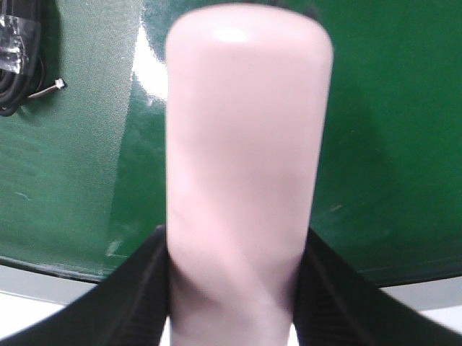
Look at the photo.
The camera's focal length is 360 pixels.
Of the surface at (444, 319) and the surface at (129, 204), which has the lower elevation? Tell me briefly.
It's the surface at (129, 204).
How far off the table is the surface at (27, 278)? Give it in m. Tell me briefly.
Its height is 0.021 m.
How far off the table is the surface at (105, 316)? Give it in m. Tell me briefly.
Its height is 0.190 m.
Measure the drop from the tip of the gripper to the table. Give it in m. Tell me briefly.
The drop is 0.148 m.
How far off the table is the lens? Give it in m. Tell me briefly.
It's 0.261 m up.
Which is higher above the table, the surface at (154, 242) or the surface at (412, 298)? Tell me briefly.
The surface at (154, 242) is higher.
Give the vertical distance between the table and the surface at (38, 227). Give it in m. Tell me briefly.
It's 0.000 m up.
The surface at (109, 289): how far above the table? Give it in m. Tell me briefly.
Its height is 0.183 m.
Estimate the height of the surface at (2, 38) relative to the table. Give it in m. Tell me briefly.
It's 0.034 m up.
